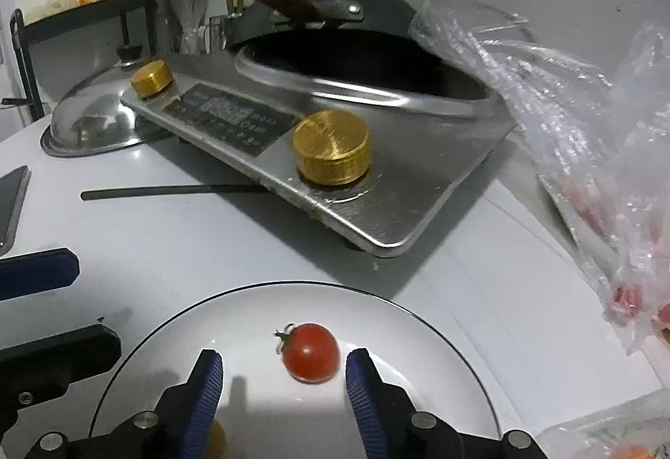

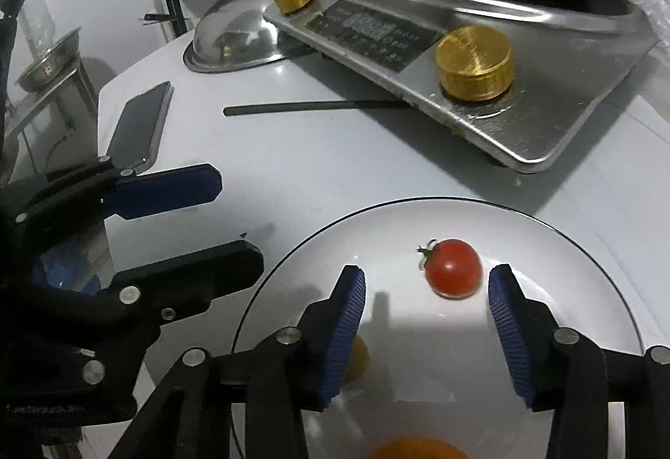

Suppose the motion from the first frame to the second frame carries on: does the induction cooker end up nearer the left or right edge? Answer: right
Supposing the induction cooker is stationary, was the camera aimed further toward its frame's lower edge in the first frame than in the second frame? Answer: no
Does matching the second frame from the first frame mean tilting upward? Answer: no
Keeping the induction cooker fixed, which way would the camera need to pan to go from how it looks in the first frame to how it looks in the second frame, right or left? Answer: left
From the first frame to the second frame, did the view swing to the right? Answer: no
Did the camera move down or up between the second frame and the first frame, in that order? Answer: up
